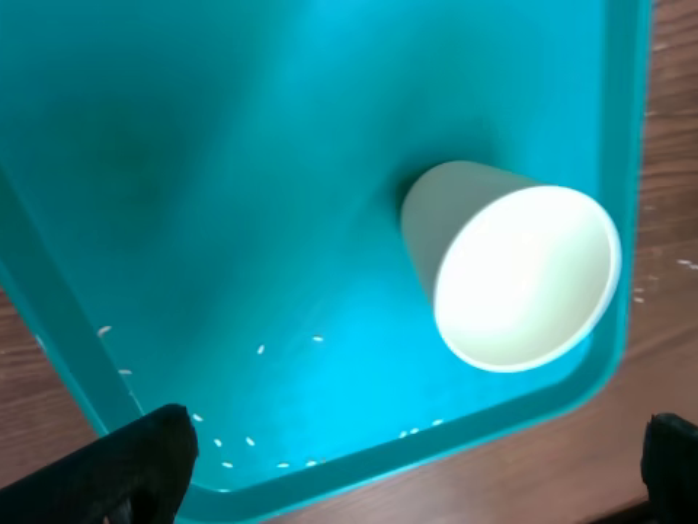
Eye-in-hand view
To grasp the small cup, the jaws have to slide right.
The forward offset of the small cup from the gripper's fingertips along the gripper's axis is nine centimetres.
